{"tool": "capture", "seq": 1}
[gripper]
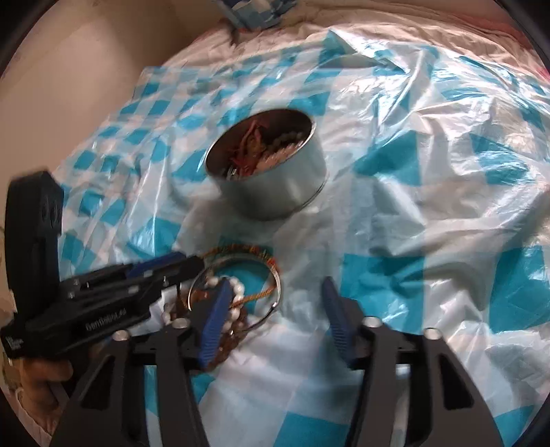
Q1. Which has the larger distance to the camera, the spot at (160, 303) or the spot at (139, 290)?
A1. spot at (160, 303)

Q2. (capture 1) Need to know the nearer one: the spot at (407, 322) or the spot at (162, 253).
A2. spot at (407, 322)

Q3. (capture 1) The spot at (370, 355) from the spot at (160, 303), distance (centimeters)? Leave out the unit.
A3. 16.7

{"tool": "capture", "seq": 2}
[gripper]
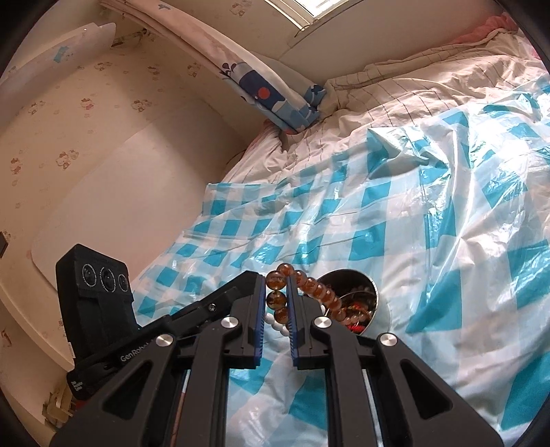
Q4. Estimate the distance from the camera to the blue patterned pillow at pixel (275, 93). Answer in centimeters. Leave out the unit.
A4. 77.1

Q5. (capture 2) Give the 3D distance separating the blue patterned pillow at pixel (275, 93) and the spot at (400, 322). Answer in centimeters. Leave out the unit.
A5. 91.8

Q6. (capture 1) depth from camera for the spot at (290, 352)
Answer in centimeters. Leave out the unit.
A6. 10.9

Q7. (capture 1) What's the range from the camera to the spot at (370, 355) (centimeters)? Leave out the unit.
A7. 5.8

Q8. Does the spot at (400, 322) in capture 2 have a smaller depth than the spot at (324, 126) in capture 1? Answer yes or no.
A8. yes

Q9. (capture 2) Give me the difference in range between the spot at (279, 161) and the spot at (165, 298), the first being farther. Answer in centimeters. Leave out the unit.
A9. 30.0

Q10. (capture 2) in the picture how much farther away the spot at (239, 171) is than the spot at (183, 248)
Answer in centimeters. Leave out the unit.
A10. 16.8

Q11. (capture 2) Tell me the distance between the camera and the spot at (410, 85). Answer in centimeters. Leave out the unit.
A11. 43.1

